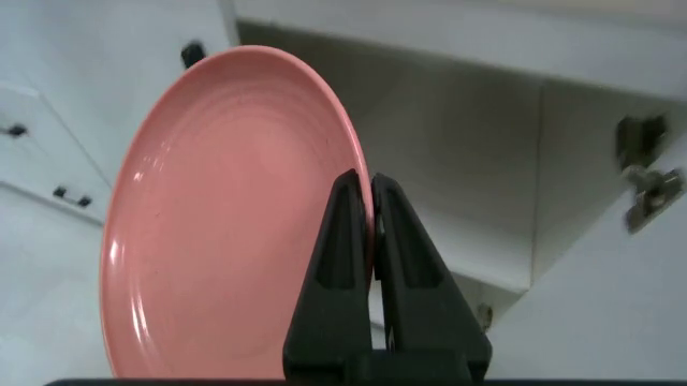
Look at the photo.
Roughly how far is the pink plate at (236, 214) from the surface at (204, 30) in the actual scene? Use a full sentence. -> The distance separating the pink plate at (236, 214) and the surface at (204, 30) is roughly 0.218 metres.
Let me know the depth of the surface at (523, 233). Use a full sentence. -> The surface at (523, 233) is at a depth of 0.494 metres.
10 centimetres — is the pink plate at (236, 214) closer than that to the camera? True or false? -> False
